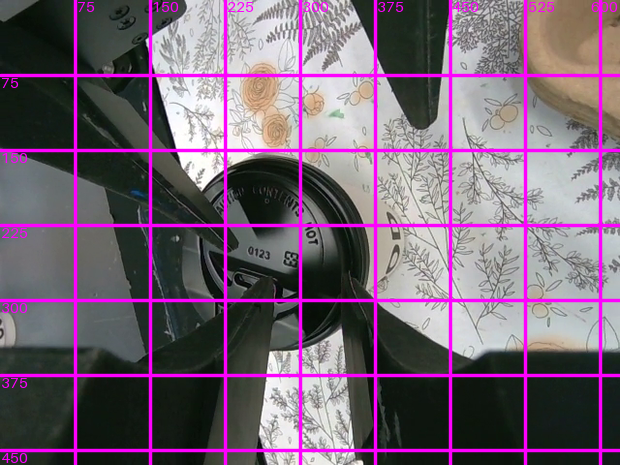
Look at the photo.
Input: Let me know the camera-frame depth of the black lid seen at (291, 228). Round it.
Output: About 0.16 m from the camera.
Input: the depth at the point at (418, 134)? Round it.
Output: Its depth is about 0.25 m.
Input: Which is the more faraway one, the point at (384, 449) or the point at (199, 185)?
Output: The point at (199, 185), I'd say.
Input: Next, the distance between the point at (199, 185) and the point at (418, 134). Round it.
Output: 0.21 m
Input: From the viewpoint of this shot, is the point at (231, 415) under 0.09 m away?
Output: Yes
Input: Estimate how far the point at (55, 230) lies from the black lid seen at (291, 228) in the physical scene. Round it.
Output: Estimated: 0.50 m.
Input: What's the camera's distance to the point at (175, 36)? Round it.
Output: 0.37 m from the camera.
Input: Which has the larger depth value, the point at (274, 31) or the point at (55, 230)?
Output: The point at (55, 230), I'd say.
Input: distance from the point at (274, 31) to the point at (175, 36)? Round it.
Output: Roughly 0.13 m.
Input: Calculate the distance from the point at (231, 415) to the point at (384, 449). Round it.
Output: ~0.03 m
